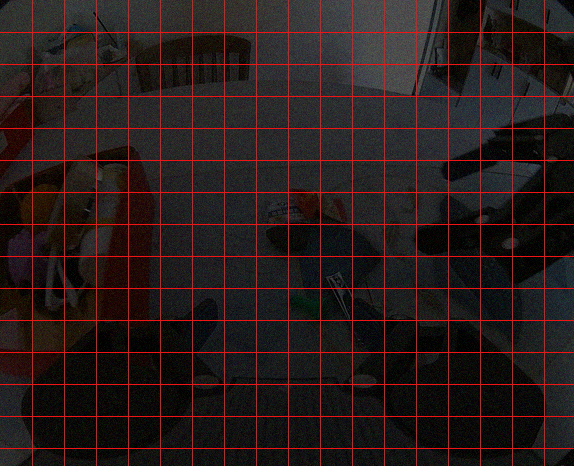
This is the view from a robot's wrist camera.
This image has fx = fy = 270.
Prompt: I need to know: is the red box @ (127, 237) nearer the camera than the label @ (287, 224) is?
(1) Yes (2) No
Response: (1)

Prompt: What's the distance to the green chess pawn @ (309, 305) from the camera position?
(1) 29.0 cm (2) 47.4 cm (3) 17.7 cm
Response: (3)

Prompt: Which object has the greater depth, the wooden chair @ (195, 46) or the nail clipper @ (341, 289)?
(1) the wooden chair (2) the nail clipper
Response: (1)

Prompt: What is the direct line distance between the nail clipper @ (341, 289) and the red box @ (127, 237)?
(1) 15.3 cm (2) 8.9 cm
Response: (1)

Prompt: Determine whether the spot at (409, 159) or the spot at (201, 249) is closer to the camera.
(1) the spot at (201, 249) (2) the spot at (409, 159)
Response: (1)

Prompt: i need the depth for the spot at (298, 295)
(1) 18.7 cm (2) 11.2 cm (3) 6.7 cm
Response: (1)

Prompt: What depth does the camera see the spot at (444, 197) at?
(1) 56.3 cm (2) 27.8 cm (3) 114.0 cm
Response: (2)

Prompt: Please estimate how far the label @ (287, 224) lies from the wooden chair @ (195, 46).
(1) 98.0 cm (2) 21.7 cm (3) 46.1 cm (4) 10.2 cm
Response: (1)

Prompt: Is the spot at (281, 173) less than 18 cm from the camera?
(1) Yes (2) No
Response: (2)

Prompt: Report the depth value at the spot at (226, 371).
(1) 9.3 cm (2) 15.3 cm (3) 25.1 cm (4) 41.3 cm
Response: (2)

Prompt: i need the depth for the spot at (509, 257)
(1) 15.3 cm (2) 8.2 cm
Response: (2)

